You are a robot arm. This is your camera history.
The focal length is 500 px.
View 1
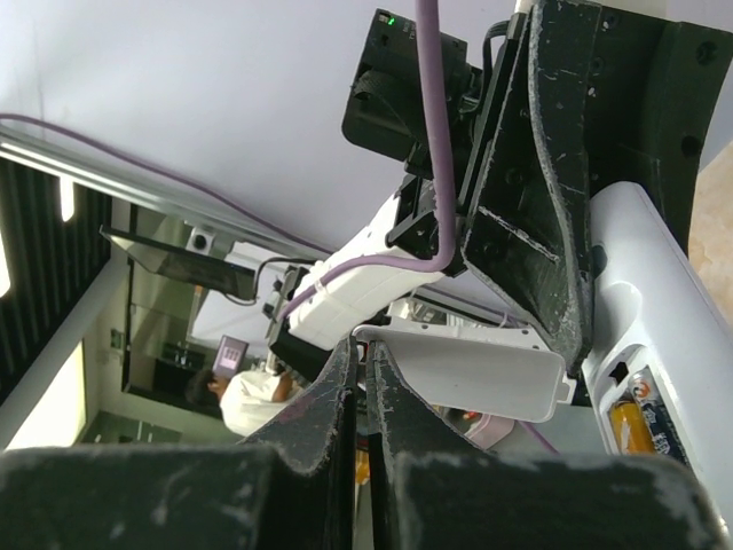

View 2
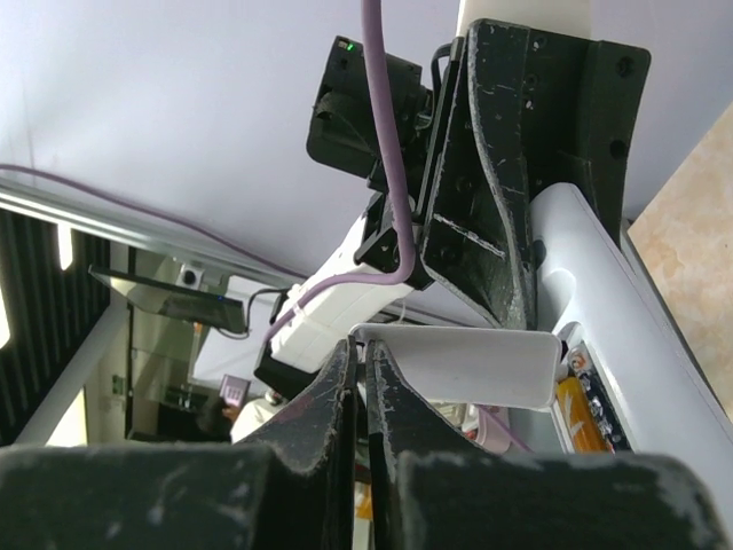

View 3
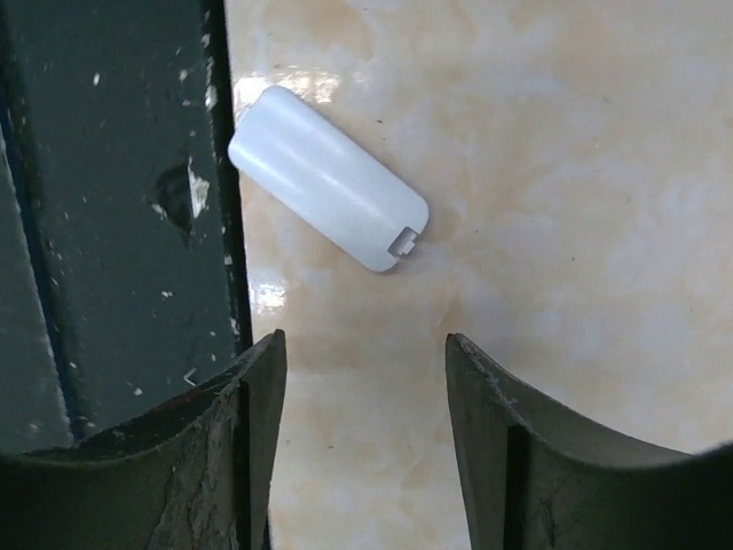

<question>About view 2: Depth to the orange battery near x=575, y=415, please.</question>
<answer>12.8cm</answer>
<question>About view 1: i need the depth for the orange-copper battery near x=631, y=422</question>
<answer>11.9cm</answer>
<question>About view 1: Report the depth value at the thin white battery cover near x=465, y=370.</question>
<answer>13.6cm</answer>
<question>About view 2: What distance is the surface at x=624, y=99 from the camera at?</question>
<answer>18.4cm</answer>
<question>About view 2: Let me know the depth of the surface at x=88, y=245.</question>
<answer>398.8cm</answer>
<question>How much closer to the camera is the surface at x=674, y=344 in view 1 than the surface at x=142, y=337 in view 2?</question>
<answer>426.6cm</answer>
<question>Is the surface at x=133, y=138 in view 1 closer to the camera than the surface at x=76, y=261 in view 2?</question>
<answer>Yes</answer>
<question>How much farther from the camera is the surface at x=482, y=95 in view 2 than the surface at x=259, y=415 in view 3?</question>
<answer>6.8cm</answer>
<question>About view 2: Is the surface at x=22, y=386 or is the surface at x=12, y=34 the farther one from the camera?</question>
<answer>The surface at x=22, y=386</answer>
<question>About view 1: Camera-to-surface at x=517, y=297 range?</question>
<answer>18.2cm</answer>
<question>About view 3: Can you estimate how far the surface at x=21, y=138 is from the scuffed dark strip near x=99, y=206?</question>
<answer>2.8cm</answer>
